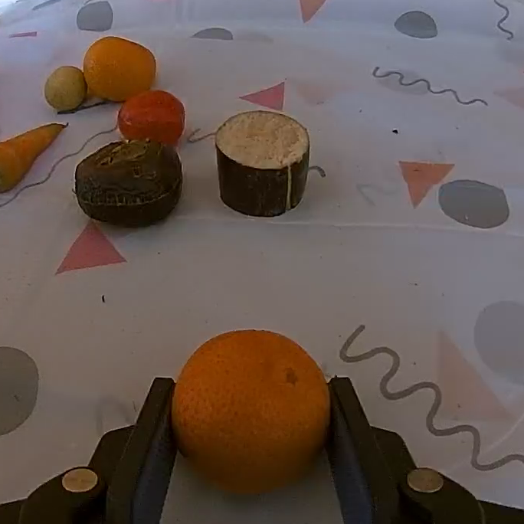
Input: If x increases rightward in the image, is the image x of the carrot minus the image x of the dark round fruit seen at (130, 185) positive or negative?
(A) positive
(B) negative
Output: (B) negative
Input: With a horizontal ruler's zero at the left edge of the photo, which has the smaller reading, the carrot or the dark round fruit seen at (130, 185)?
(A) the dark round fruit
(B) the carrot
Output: (B) the carrot
